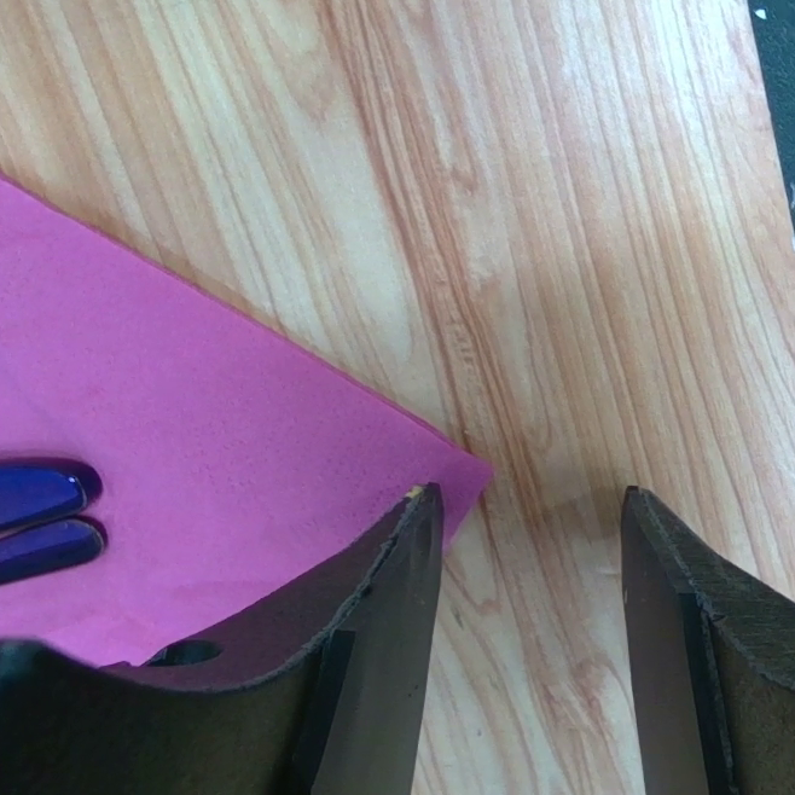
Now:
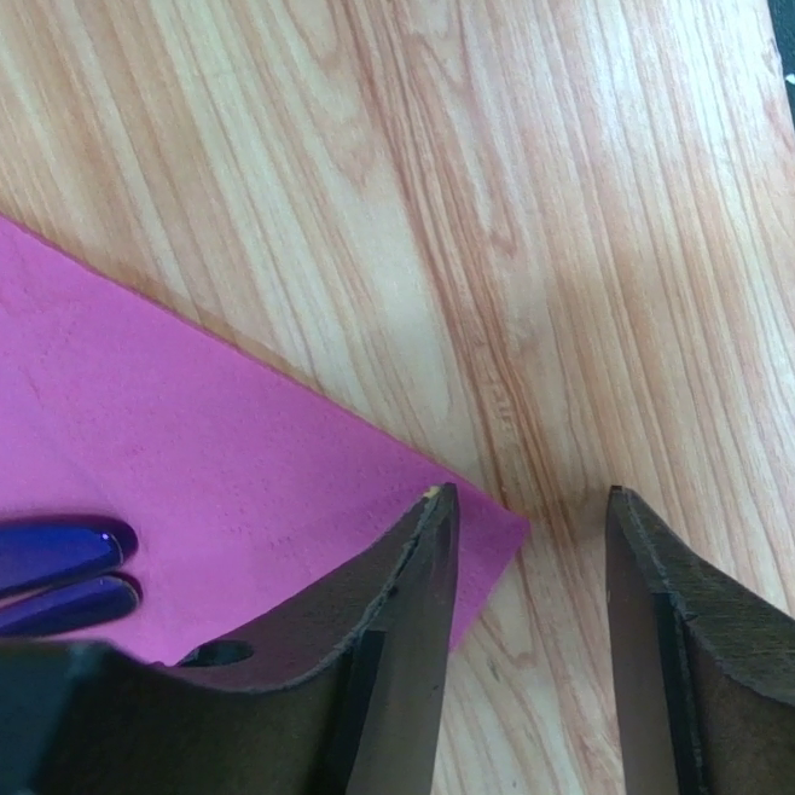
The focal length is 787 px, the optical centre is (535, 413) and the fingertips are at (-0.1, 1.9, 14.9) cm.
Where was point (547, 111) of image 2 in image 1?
[508, 43]
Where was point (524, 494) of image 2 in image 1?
[487, 439]
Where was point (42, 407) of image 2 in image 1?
[5, 348]
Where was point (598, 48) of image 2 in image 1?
out of view
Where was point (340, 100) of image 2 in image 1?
[298, 32]
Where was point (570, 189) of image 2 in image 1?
[531, 122]
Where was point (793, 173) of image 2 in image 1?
[757, 106]
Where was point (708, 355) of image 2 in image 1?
[672, 295]
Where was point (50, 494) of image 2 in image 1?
[14, 436]
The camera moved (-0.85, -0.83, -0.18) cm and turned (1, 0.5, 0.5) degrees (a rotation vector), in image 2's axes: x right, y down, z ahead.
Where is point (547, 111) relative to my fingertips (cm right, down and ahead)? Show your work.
Same point in image 1: (508, 43)
Lens distortion: small
With the camera's turn undone = (508, 43) rotated by (-1, -0.5, -0.5) degrees = (498, 60)
Shift in y = 60 - 111 = -51 px
Pixels from centre = 60 - 413 = -353 px
Depth = (focal length · move down - pixels from centre · move ahead) / shift = (787 · (-0.83) - (-353) · (-0.18)) / (-51) = (-653.21 - 63.54) / (-51) = -716.75 / (-51) = 14.1 cm
Right of the camera = (x - centre x) · depth / focal length = (547 - 535) · 14.1 / 787 = 0.2 cm
Down from the camera = (y - centre y) · depth / focal length = (111 - 413) · 14.1 / 787 = -5.4 cm
From the fingertips = (right, down, depth) - fingertips = (0.2, -5.4, 14.1) - (-0.1, 1.9, 14.9) = (0.3, -7.3, -0.8) cm
Would the fingertips close on that exact spot? no
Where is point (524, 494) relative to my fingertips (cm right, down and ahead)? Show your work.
Same point in image 1: (487, 439)
Lens distortion: small
With the camera's turn undone = (487, 439) rotated by (-1, -0.5, -0.5) degrees = (480, 453)
Shift in x = 480 - 524 = -44 px
Pixels from centre = 480 - 535 = -55 px
Depth = (focal length · move right - pixels from centre · move ahead) / shift = (787 · (-0.85) - (-55) · (-0.18)) / (-44) = (-668.95 - 9.9) / (-44) = -678.85 / (-44) = 15.4 cm
Right of the camera = (x - centre x) · depth / focal length = (524 - 535) · 15.4 / 787 = -0.2 cm
Down from the camera = (y - centre y) · depth / focal length = (494 - 413) · 15.4 / 787 = 1.6 cm
From the fingertips = (right, down, depth) - fingertips = (-0.2, 1.6, 15.4) - (-0.1, 1.9, 14.9) = (-0.1, -0.3, 0.5) cm
Would the fingertips close on that exact spot? maybe
